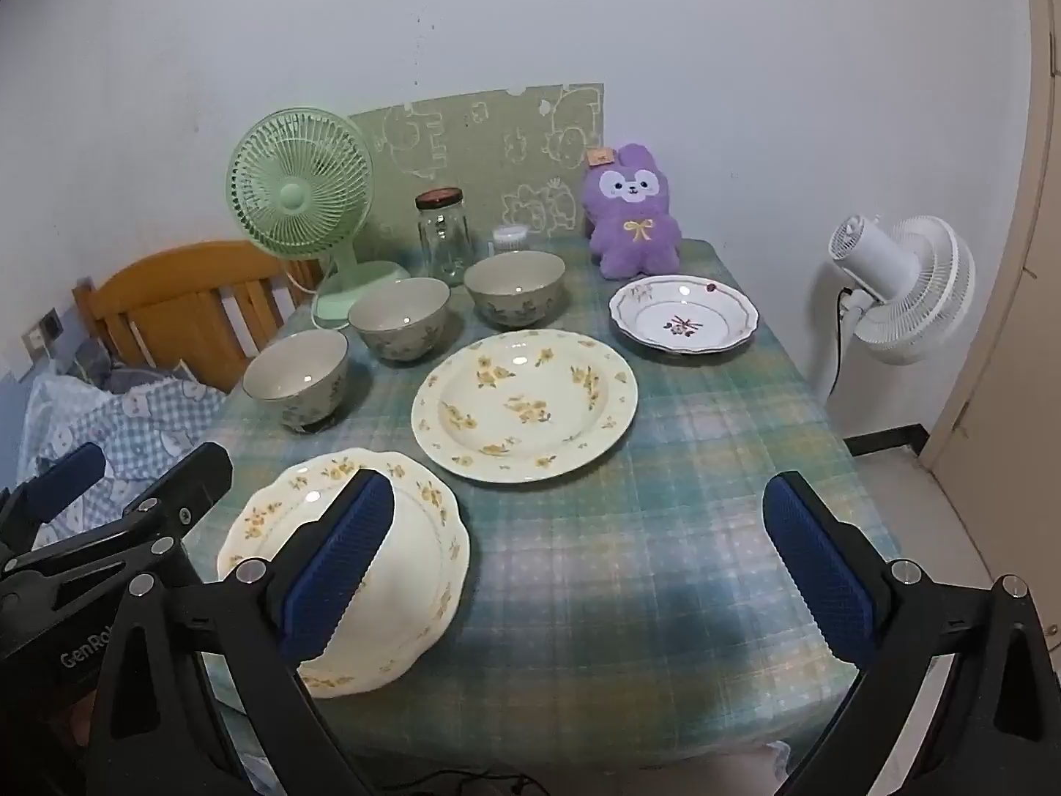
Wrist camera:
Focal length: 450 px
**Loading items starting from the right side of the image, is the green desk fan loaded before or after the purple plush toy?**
After

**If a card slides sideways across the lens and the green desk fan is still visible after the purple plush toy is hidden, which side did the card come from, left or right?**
Right

